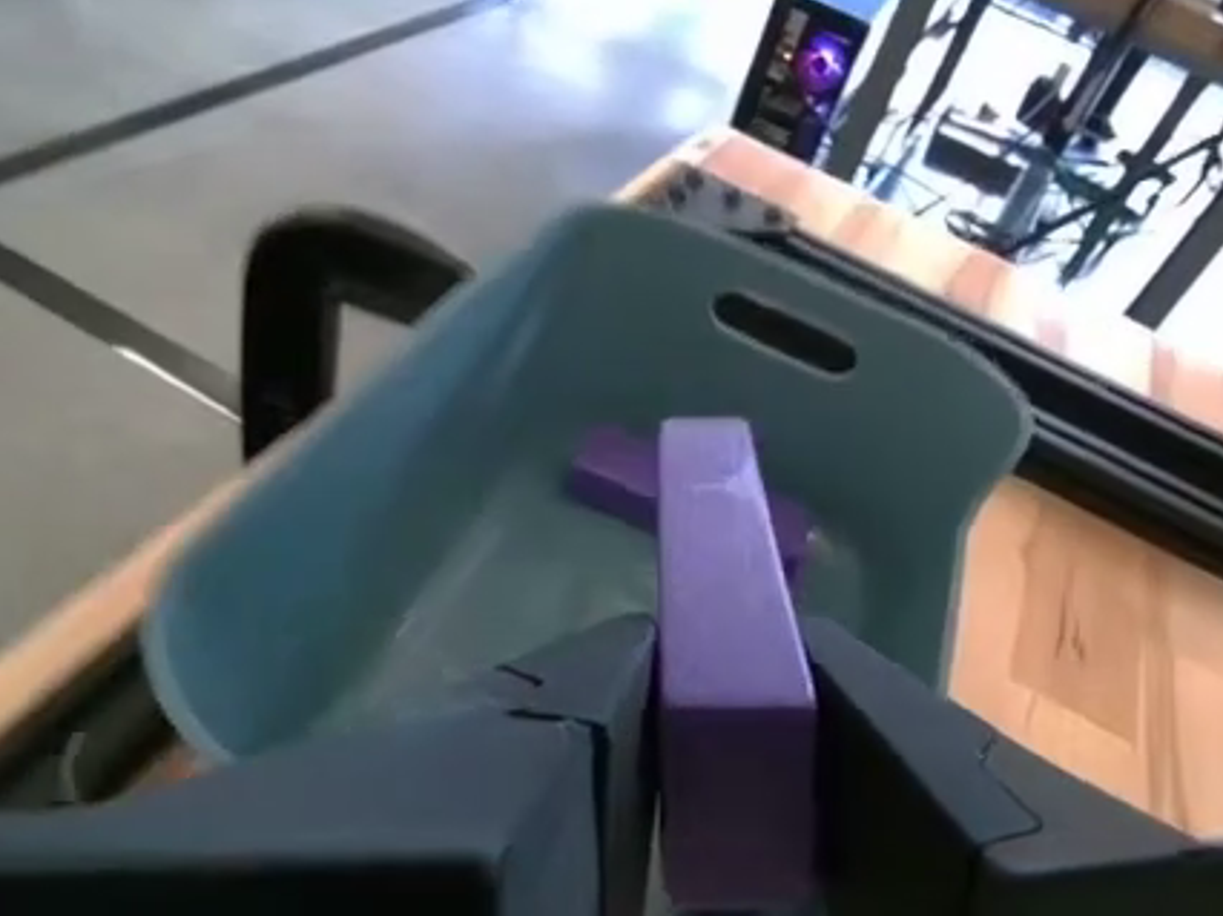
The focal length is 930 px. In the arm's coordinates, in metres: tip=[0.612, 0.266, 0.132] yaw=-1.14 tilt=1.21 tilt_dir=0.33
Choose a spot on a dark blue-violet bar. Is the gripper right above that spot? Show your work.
Dark blue-violet bar: at (719, 636)
Where the gripper would land: (721, 664)
Gap right in the image ~ -0.006 m
Gap up in the image ~ -0.010 m (as if seen from straight overhead; perspective puts the point's pixel above the landing spot)
Image right, in the arm's axes = (cos(yaw), sin(yaw)) = (cos(-1.14), sin(-1.14)) = (0.418, -0.909)
Image up, in the arm's axes = (-sin(yaw), cos(yaw)) = (0.909, 0.418)
Move = gap right * image right + gap up * image up = -0.006 * (0.418, -0.909) + (-0.010) * (0.909, 0.418) = (-0.012, 0.001) m
Target = tip + move = (0.612, 0.266) + (-0.012, 0.001) = (0.600, 0.267) m
Distance to move = sqrt((-0.012)**2 + 0.001**2) = 0.012 m
Lined up (within 0.02 m)? 0.012 < 0.02, so yes
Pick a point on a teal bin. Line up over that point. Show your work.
Teal bin: at (572, 331)
Where the gripper would land: (721, 664)
Gap right in the image ~ -0.013 m
Gap up in the image ~ 0.168 m
Image right, in the arm's axes = (cos(yaw), sin(yaw)) = (cos(-1.14), sin(-1.14)) = (0.418, -0.909)
Image up, in the arm's axes = (-sin(yaw), cos(yaw)) = (0.909, 0.418)
Move = gap right * image right + gap up * image up = -0.013 * (0.418, -0.909) + 0.168 * (0.909, 0.418) = (0.147, 0.082) m
Target = tip + move = (0.612, 0.266) + (0.147, 0.082) = (0.759, 0.348) m
Distance to move = sqrt(0.147**2 + 0.082**2) = 0.168 m
Lined up to begin with (within 0.02 m)? 0.168 >= 0.02, so no
